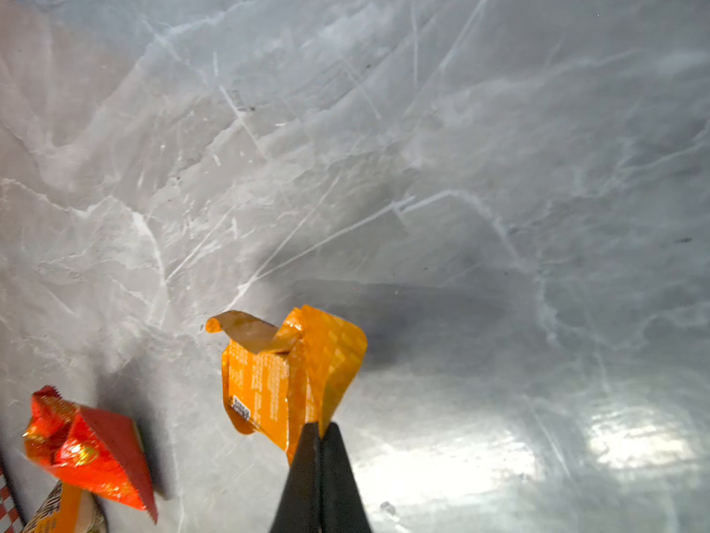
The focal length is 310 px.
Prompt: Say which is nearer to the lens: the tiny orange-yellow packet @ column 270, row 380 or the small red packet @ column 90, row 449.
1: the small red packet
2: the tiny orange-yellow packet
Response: 2

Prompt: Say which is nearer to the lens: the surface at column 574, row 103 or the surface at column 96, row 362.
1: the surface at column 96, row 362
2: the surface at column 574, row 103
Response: 2

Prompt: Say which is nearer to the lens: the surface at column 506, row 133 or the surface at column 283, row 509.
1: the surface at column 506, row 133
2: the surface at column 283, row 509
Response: 2

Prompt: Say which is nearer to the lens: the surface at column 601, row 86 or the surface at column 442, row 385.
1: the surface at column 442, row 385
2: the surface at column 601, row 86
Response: 2

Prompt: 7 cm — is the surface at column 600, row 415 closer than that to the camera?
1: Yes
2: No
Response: 2

